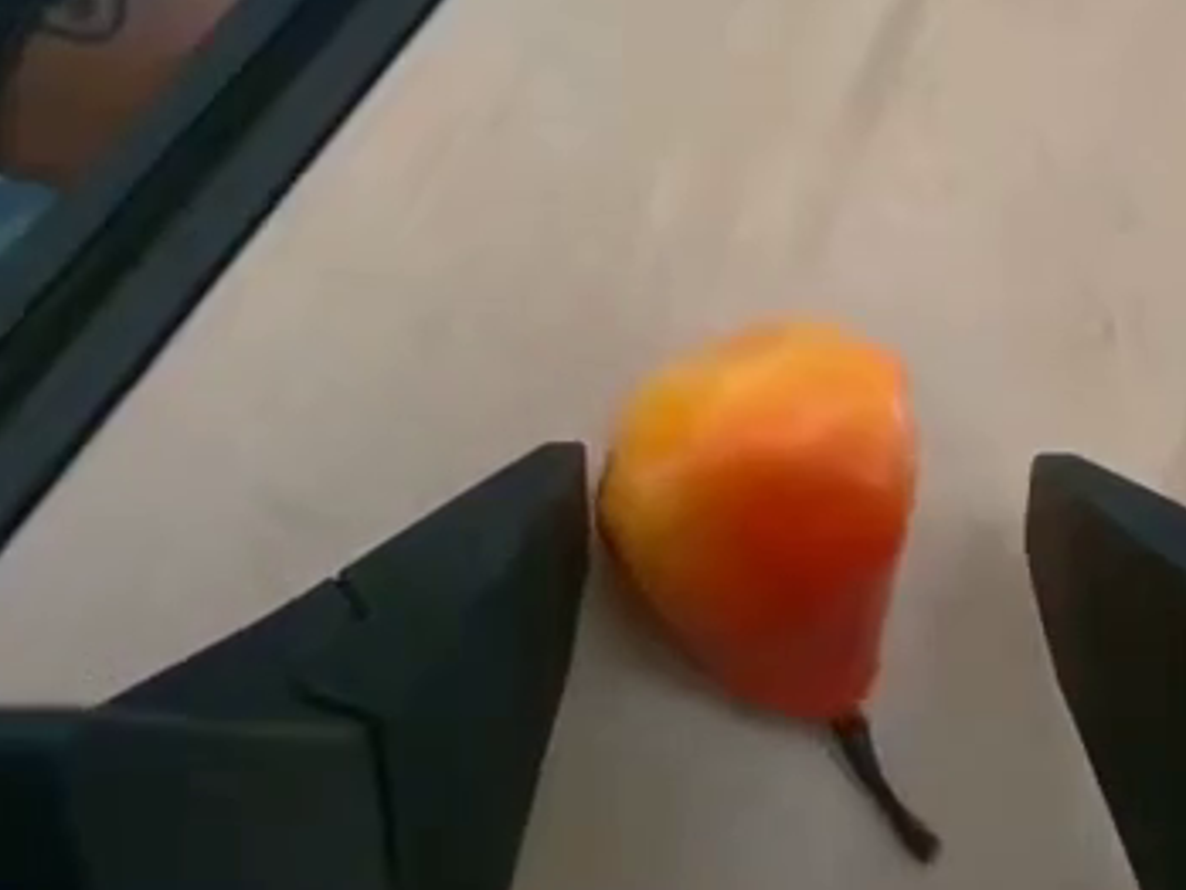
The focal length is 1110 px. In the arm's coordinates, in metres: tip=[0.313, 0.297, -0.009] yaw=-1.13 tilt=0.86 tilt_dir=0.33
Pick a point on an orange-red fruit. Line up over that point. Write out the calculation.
Orange-red fruit: pixel (762, 521)
Spot straight below the gripper: (828, 488)
Gap right in the image ≈ -0.009 m
Gap up in the image ≈ -0.007 m
Image right, in the arm's axes = (cos(yaw), sin(yaw)) = (cos(-1.13), sin(-1.13)) = (0.427, -0.904)
Image up, in the arm's axes = (-sin(yaw), cos(yaw)) = (0.904, 0.427)
Move = gap right × image right + gap up × image up = -0.009 × (0.427, -0.904) + (-0.007) × (0.904, 0.427) = (-0.010, 0.005) m
New position = tip + move = (0.313, 0.297) + (-0.010, 0.005) = (0.303, 0.302) m
Distance to move = √((-0.010)² + 0.005²) = 0.011 m
Lined up before the move (within 0.02 m)? 0.011 < 0.02, so yes
